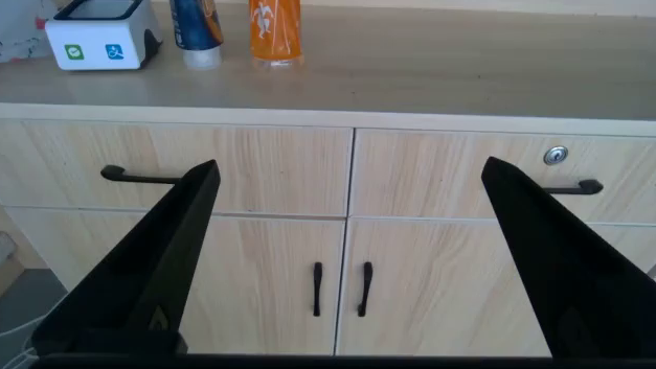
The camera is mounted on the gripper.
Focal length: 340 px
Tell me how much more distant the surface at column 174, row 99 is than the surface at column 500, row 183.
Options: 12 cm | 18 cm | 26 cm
26 cm
